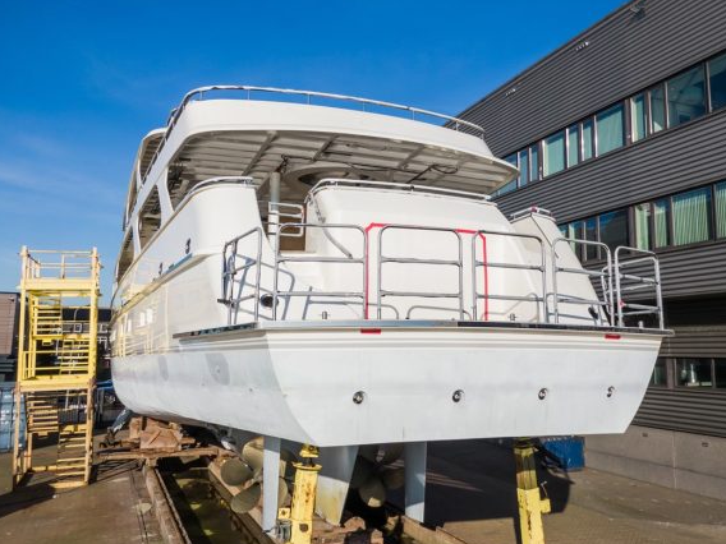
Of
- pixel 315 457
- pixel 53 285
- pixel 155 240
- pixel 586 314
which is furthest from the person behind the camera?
pixel 53 285

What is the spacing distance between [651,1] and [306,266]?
1141 cm

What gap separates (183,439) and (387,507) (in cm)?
578

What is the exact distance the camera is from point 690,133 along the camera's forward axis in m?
11.7

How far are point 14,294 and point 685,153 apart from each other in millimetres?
26632

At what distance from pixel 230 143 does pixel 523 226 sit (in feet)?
10.4

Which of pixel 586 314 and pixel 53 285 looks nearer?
pixel 586 314

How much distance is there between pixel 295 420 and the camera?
408 centimetres

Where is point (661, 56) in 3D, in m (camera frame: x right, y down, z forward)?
(6.03, -4.36, 12.53)

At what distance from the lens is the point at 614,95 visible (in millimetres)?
13761

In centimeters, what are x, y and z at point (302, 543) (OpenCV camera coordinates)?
(-43, 193, 462)

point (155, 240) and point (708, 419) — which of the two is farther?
point (708, 419)

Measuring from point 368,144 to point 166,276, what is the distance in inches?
98.6

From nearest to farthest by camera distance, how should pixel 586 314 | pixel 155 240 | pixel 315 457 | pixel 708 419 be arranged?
pixel 315 457 → pixel 586 314 → pixel 155 240 → pixel 708 419

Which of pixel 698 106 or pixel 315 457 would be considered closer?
pixel 315 457

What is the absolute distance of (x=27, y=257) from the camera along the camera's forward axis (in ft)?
43.4

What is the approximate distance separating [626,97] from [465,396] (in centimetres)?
1134

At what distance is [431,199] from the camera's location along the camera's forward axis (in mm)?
6126

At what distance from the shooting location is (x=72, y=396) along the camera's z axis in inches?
1097

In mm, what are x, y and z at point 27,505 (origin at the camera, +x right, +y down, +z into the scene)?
(-5290, 3687, 10607)

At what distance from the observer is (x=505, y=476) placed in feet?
42.7

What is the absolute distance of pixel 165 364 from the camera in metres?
6.90

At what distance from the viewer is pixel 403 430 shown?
13.9 ft
